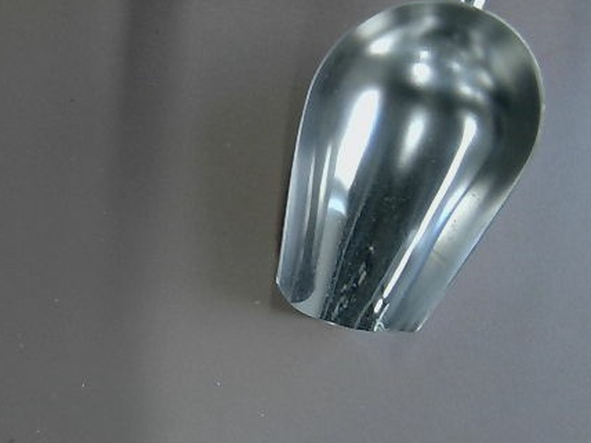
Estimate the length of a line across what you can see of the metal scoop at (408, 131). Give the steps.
Real span ≈ 9.6 cm
Endpoints: (304, 107), (526, 160)
Span in pixels = √((526 - 304)² + (160 - 107)²) = 228 px
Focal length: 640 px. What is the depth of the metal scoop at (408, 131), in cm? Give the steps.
Distance = focal length · real span / span in pixels = 640 · 9.6 / 228 = 26.9 cm
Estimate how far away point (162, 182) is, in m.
0.308
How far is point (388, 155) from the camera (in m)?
0.281
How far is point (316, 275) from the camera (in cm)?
29.5
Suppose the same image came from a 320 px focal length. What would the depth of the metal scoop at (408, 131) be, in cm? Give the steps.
Distance = focal length · real span / span in pixels = 320 · 9.6 / 228 = 13.5 cm
